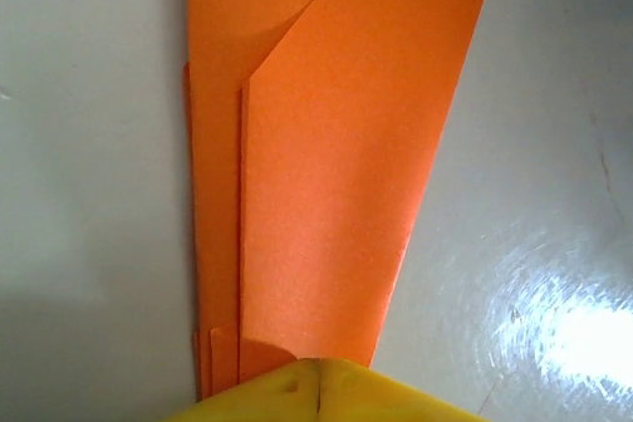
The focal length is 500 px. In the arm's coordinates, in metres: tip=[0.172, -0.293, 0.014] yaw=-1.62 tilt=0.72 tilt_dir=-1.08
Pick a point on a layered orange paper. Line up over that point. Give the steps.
Layered orange paper: pixel (333, 13)
Going straight down, the gripper lands at: (312, 381)
Gap right in the picture ≈ 0.002 m
Gap up in the picture ≈ 0.068 m
Picture right, in the arm's axes = (cos(yaw), sin(yaw)) = (cos(-1.62), sin(-1.62)) = (-0.049, -0.999)
Picture up, in the arm's axes = (-sin(yaw), cos(yaw)) = (0.999, -0.049)
Move = gap right * picture right + gap up * picture up = 0.002 * (-0.049, -0.999) + 0.068 * (0.999, -0.049) = (0.068, -0.005) m
New position = tip + move = (0.172, -0.293) + (0.068, -0.005) = (0.240, -0.298) m
Length of the move = sqrt(0.068^2 + (-0.005)^2) = 0.068 m
Lined up to begin with (within 0.02 m)? 0.068 >= 0.02, so no
